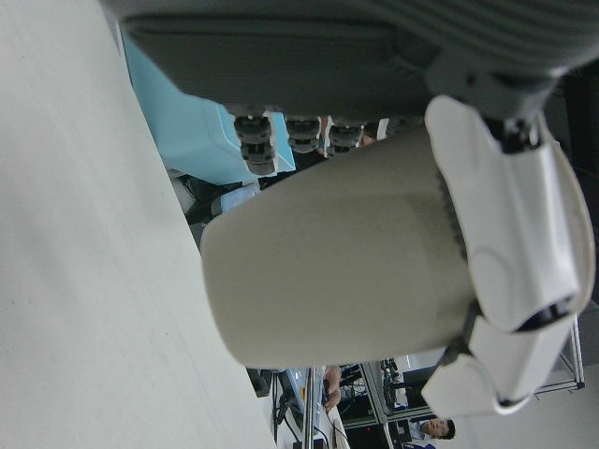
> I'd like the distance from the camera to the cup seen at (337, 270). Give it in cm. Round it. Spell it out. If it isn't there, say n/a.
Eleven centimetres.
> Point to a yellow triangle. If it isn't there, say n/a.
n/a
